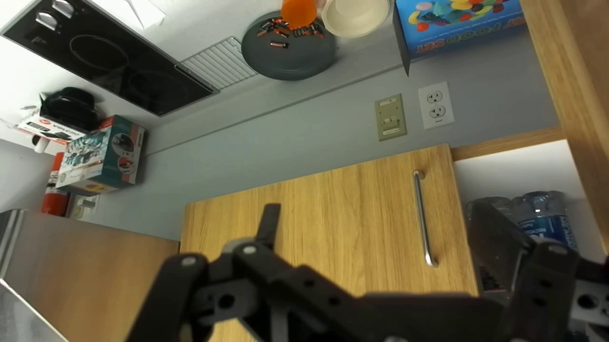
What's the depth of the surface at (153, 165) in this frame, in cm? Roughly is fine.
135
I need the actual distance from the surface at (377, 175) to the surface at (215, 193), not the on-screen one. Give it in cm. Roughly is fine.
79
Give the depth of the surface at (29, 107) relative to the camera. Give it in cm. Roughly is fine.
123
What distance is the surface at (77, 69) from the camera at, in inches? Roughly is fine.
41
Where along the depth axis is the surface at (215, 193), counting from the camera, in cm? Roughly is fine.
114
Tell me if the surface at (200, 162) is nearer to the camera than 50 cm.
Nope
